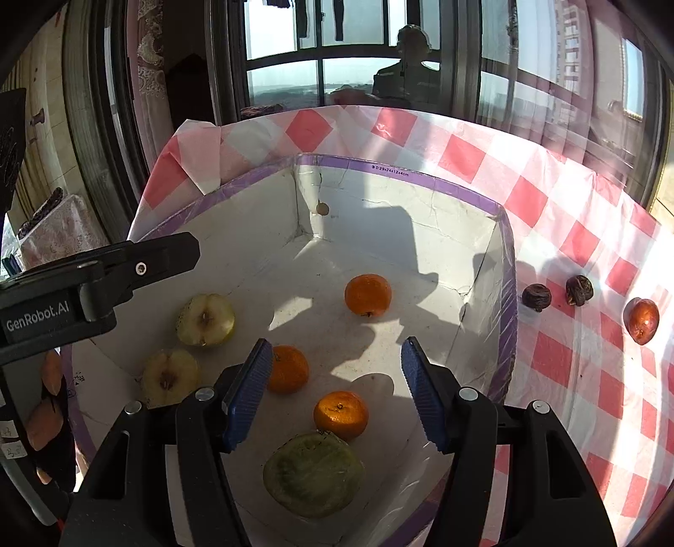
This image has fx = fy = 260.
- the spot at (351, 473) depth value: 0.126m
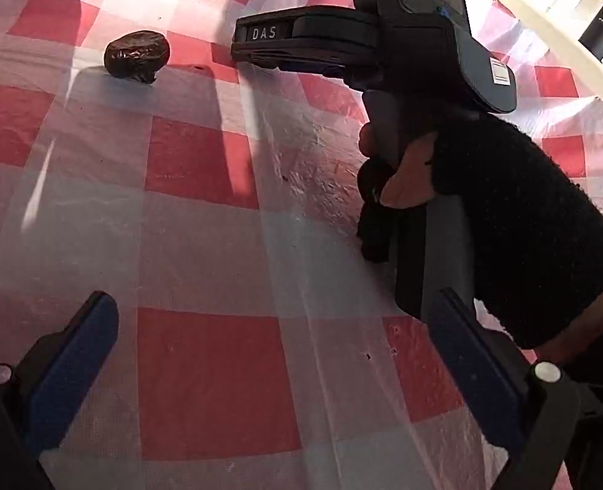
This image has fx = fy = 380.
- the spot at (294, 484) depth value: 0.115m
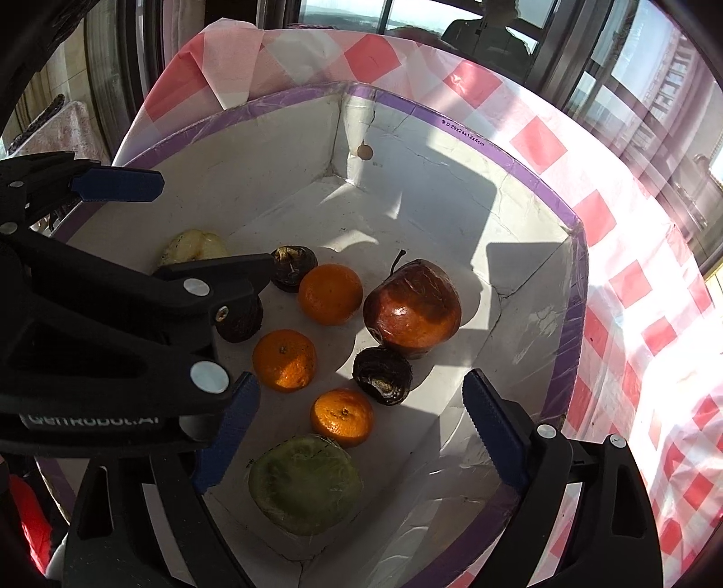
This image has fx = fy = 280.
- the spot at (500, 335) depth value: 0.206m
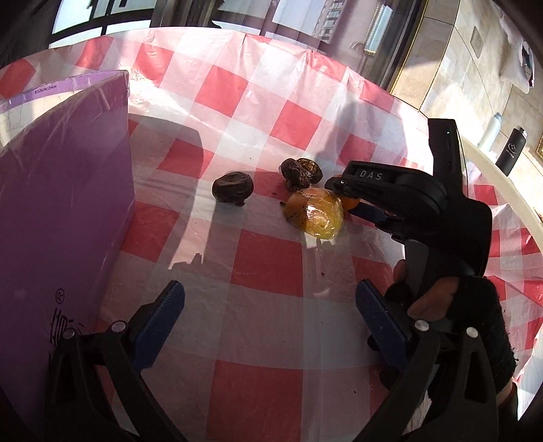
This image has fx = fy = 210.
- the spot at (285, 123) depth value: 0.253m
